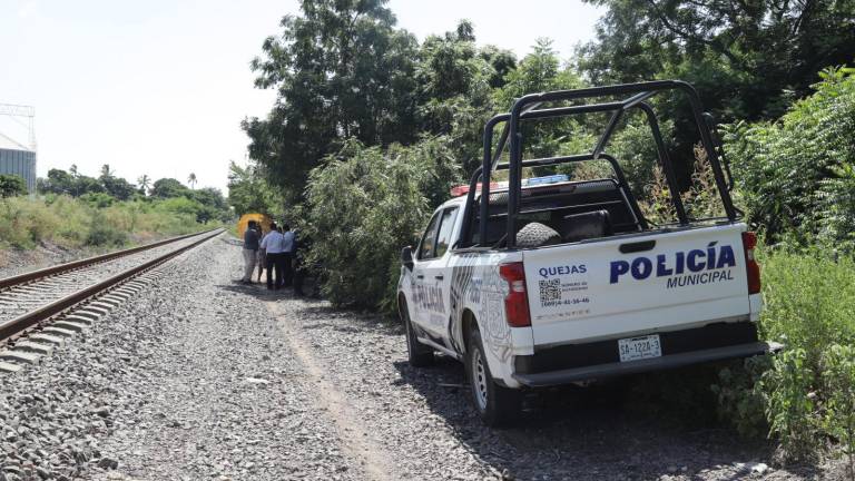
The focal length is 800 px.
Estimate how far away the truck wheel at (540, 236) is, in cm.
658.4
